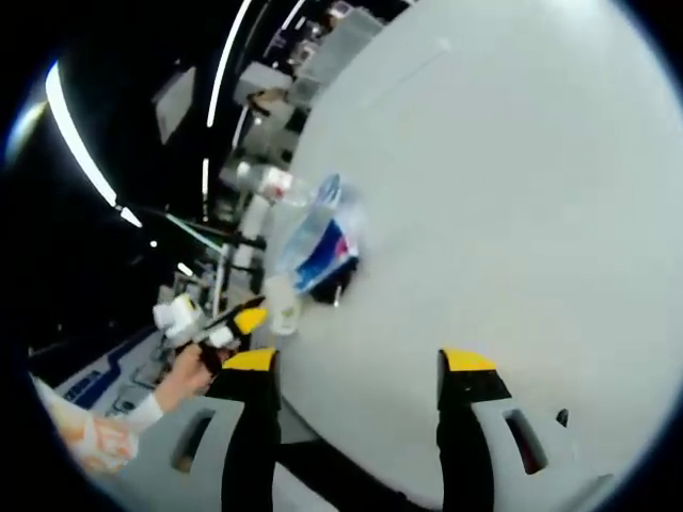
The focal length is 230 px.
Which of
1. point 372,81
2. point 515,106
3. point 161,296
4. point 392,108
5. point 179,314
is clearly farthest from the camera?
point 161,296

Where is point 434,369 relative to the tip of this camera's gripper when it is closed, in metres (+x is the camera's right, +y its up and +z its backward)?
(0.051, -0.036, -0.020)

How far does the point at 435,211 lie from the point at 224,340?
0.307 m

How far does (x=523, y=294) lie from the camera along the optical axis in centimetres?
11.1

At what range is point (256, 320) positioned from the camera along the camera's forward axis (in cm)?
28.0

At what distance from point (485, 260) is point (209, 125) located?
486.5cm

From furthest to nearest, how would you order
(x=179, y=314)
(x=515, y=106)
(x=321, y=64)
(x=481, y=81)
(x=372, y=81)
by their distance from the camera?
(x=321, y=64) → (x=372, y=81) → (x=179, y=314) → (x=481, y=81) → (x=515, y=106)

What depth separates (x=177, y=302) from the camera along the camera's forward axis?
10.38 inches

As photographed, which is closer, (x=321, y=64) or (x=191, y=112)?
(x=321, y=64)

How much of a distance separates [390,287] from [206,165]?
4944 millimetres

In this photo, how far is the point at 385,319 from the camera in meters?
0.209

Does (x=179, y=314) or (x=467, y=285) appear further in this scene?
(x=179, y=314)

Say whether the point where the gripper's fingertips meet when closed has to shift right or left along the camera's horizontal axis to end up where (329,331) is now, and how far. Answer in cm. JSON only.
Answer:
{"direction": "left", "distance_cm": 4.2}

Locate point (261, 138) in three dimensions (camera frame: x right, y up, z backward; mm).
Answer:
(-1764, 2190, -3780)

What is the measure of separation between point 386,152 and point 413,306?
21.0cm

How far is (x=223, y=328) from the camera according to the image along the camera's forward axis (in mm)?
263

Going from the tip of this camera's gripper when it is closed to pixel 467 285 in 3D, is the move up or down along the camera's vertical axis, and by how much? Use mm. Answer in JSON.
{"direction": "up", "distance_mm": 30}

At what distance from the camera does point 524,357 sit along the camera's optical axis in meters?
0.096

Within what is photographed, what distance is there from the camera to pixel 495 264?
134mm

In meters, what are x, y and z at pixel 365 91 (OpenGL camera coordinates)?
(0.031, 0.374, -0.437)

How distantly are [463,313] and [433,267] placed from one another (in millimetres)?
48

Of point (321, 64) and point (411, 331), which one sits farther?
point (321, 64)

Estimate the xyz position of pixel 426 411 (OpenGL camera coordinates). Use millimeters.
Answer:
(58, -126, -138)

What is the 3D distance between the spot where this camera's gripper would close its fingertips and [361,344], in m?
0.108

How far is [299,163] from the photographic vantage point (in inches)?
28.97

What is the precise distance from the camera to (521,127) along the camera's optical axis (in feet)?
0.419

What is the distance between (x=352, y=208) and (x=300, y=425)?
1.195 feet
